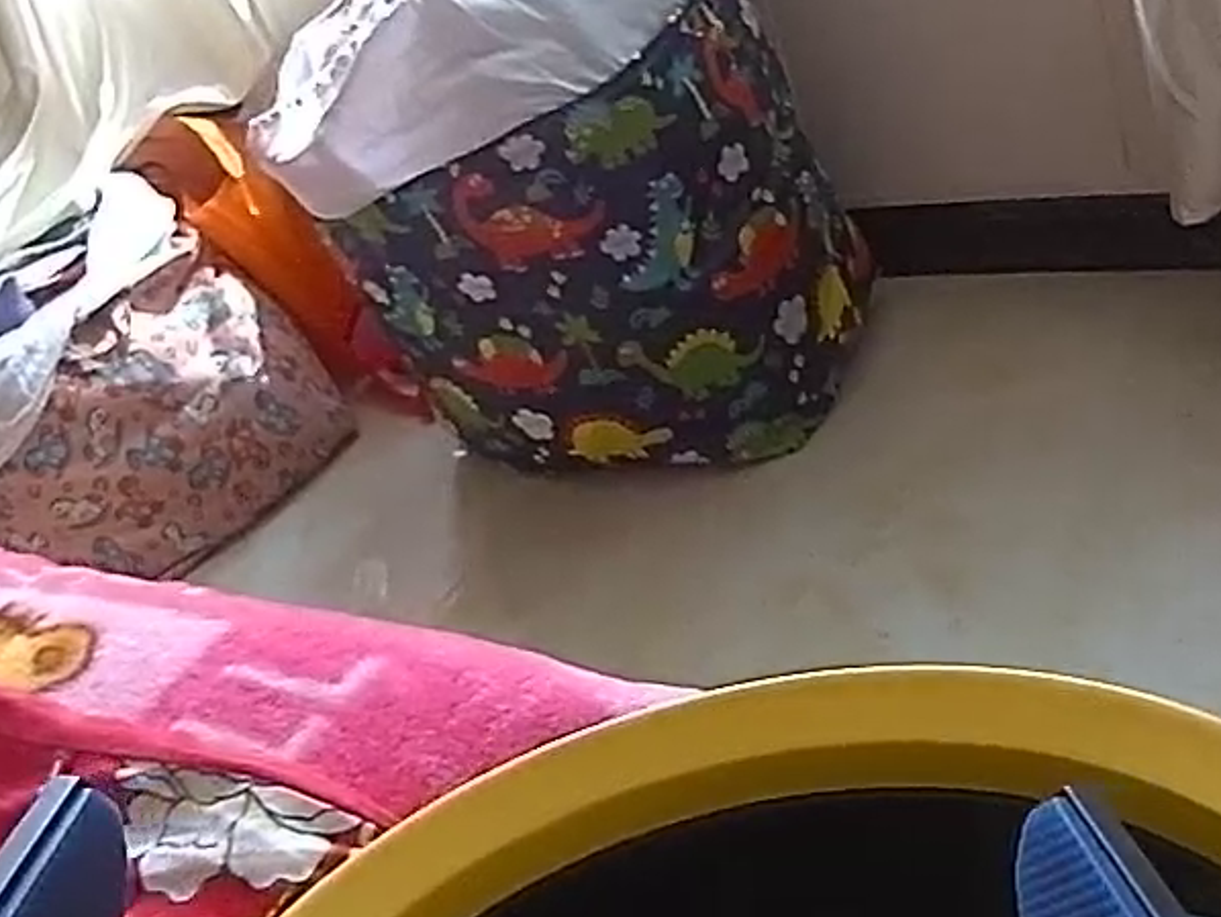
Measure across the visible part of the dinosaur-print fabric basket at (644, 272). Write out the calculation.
Actual span ≈ 49.2 cm
Edges: (425, 386), (810, 151)
Span in pixels = √((810 - 425)² + (386 - 151)²) = 451 px
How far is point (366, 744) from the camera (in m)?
0.37
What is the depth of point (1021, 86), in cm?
130.3
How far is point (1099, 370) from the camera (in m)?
1.25
